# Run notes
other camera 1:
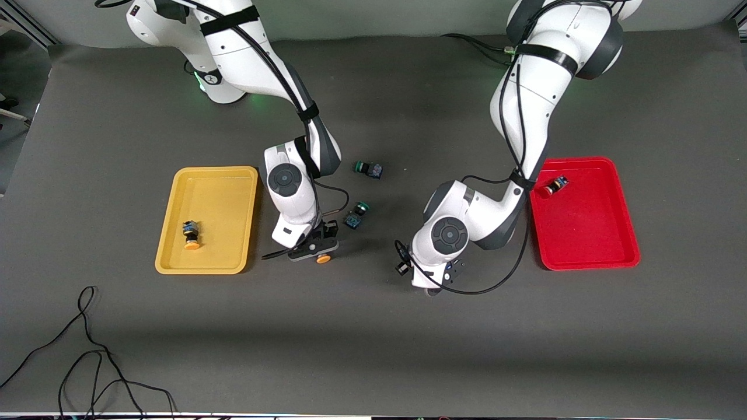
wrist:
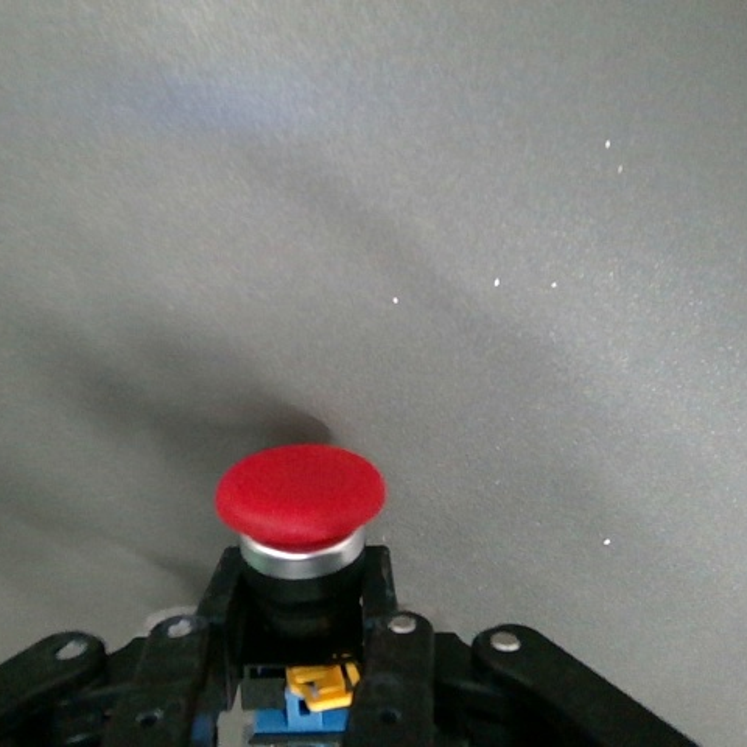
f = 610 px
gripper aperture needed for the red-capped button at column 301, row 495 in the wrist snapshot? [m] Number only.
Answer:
0.037
